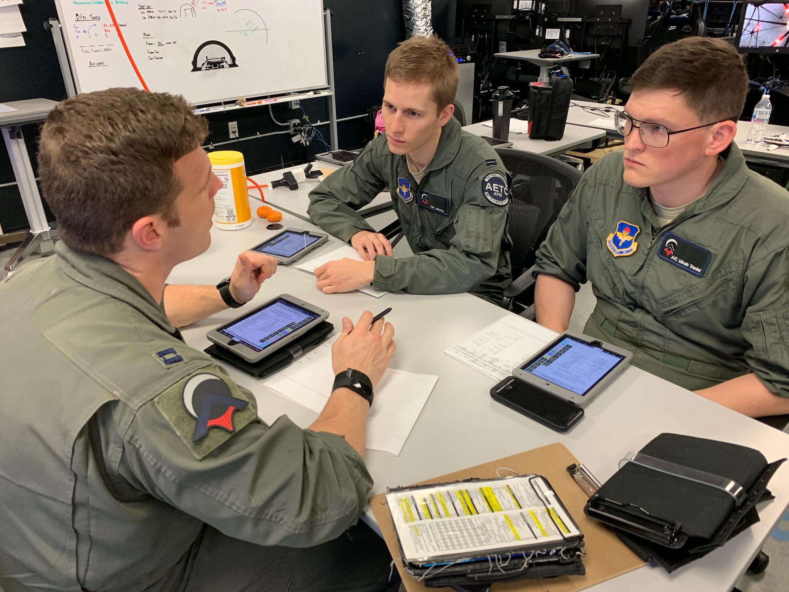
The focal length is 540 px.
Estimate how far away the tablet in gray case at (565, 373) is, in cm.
113.0
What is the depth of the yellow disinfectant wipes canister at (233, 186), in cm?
186.0
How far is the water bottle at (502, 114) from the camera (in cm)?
293.8
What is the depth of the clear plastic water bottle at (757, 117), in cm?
293.4
